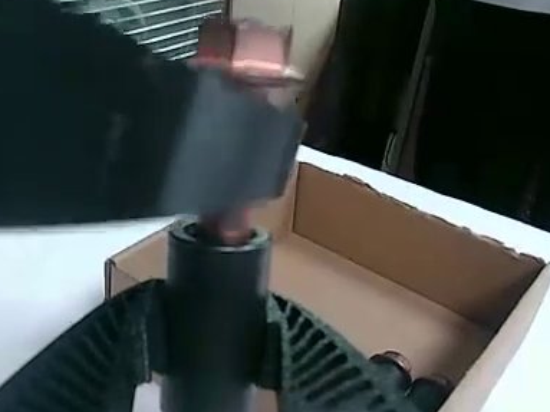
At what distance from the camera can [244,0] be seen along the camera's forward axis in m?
1.102

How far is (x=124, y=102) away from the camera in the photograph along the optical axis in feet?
0.254

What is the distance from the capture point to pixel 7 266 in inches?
14.14

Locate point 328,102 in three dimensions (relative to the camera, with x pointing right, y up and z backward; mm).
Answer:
(121, 238, -1497)

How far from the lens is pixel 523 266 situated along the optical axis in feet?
1.096

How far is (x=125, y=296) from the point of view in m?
0.125

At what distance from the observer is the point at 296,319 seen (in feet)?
0.413

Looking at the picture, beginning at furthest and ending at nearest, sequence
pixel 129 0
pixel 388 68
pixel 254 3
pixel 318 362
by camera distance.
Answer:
pixel 388 68
pixel 254 3
pixel 129 0
pixel 318 362

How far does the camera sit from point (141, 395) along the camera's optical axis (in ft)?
0.953

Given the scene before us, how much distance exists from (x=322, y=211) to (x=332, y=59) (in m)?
1.113

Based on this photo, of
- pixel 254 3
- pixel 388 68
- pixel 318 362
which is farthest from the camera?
pixel 388 68

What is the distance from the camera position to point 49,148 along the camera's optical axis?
71mm

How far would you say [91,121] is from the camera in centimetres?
7.4

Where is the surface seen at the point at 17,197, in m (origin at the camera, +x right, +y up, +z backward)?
(-0.028, 0.001, -0.070)

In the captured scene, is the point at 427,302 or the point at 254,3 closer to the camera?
the point at 427,302

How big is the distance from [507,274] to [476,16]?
0.571 m

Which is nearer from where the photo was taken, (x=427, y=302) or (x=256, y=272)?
(x=256, y=272)

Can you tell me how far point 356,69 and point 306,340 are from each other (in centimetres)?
150.7

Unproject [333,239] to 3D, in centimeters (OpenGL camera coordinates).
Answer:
(3.5, -2.0, -39.3)

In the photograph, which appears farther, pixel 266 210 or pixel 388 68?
pixel 388 68

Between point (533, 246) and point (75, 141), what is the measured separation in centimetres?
40.4

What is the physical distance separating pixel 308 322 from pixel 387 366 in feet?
0.613

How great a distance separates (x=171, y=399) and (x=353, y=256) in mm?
270
